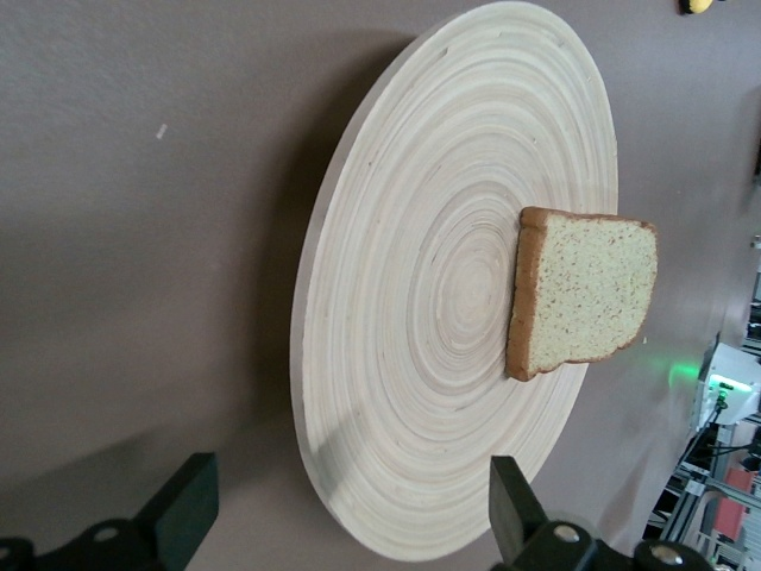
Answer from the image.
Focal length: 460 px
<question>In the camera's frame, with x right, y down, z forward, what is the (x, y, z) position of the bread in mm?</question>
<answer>(141, 1, 323)</answer>
